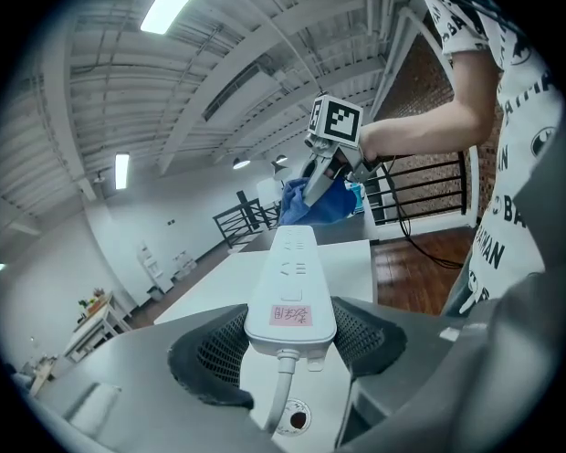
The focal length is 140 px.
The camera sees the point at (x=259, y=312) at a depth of 3.6 inches.
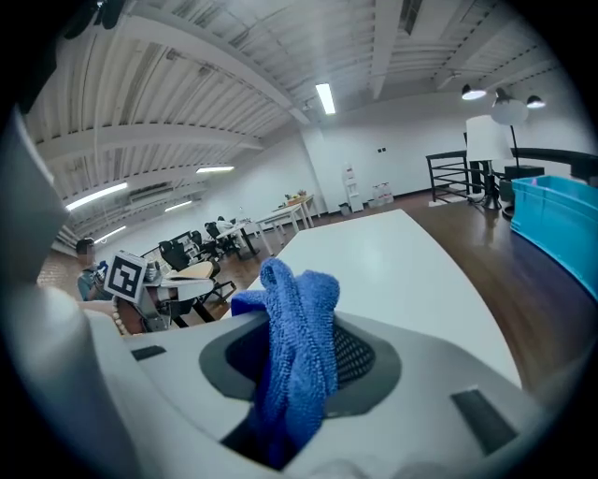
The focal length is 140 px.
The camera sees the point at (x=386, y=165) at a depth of 120.0 inches.
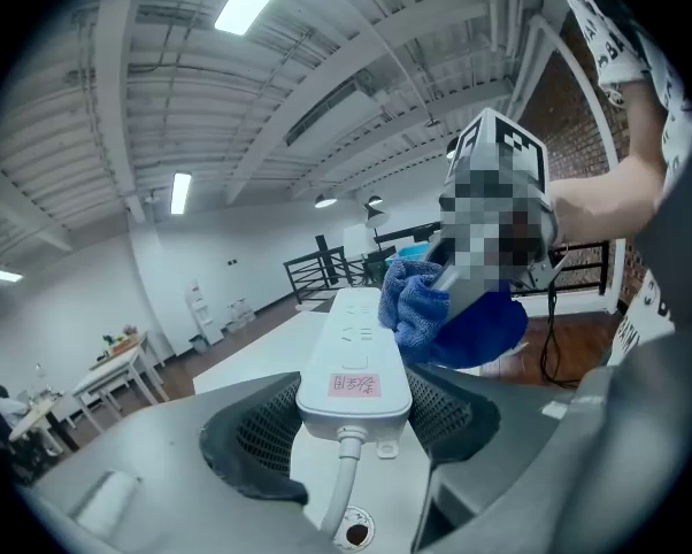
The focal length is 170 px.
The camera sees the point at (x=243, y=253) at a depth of 142.0 inches.
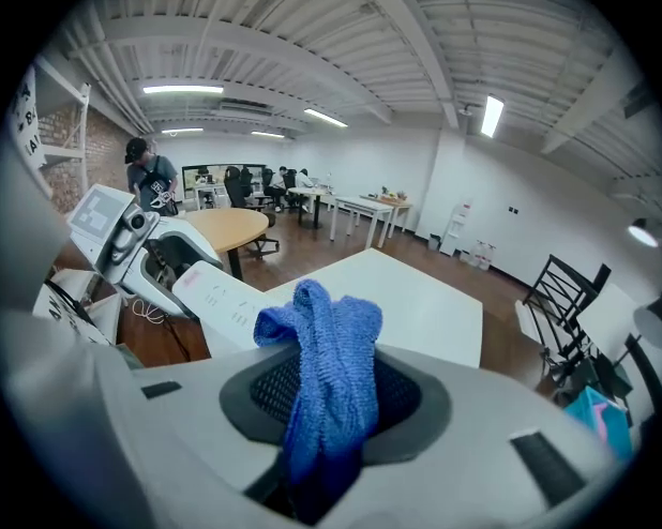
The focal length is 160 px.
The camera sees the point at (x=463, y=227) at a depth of 106.5 inches.
